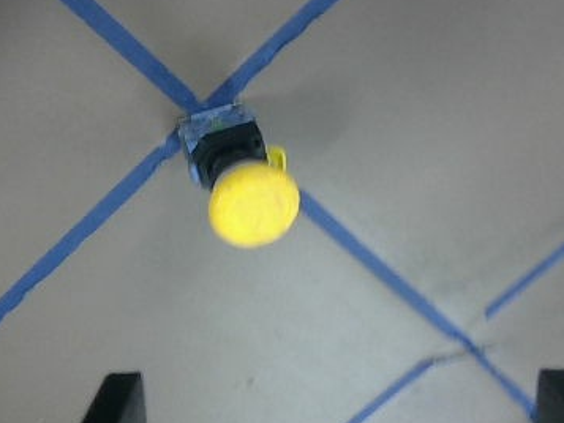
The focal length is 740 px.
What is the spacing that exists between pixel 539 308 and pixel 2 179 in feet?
1.141

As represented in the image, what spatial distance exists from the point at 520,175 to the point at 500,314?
0.350 ft

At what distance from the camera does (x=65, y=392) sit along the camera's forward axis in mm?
421

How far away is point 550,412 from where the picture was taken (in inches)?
5.39

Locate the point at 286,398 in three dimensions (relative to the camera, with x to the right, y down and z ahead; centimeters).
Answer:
(0.3, 12.0, 47.3)

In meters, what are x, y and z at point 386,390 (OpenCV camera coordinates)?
(0.070, 0.120, 0.495)

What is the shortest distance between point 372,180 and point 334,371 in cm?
13.9

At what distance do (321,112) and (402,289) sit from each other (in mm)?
136

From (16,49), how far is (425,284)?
0.270 metres

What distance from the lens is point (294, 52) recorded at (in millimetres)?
351

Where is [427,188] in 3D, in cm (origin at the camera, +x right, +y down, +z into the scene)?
(8.2, -1.3, 41.5)

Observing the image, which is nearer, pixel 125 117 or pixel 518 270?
pixel 125 117

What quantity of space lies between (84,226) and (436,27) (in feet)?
0.657

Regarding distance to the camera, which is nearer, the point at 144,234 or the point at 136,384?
the point at 136,384

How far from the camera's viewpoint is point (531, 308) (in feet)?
1.617

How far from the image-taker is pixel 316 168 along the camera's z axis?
1.273 feet

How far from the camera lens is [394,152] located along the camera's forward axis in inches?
15.59

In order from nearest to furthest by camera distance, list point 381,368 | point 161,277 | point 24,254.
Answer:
point 24,254
point 161,277
point 381,368

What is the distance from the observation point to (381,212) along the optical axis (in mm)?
415

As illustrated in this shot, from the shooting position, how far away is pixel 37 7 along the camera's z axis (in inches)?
12.15

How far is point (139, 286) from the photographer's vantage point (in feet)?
1.302

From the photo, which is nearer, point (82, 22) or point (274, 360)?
point (82, 22)

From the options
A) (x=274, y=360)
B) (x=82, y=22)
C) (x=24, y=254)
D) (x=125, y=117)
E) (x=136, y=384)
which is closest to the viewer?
(x=136, y=384)
